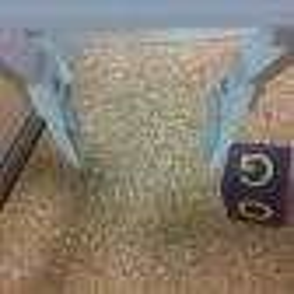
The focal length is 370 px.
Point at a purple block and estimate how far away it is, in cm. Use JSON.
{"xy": [253, 183], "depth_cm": 20.2}
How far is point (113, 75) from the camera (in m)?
0.34
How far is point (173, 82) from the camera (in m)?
0.31
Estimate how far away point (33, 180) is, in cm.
28.9
